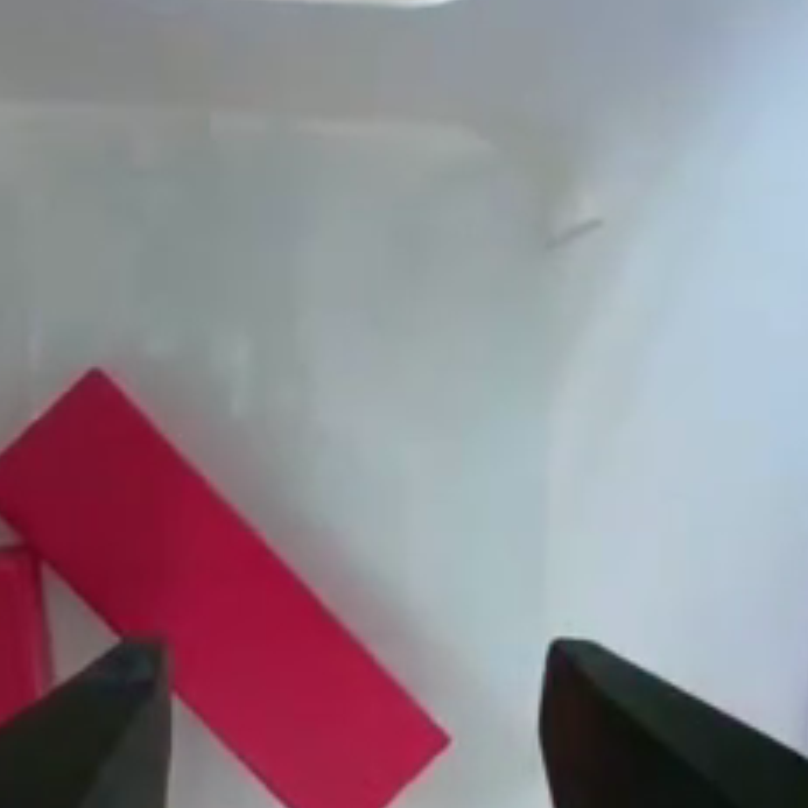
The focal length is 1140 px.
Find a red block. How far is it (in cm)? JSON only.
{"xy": [120, 519], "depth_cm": 19.1}
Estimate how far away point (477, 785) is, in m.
0.220
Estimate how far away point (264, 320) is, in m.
0.208
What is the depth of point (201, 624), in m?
0.194
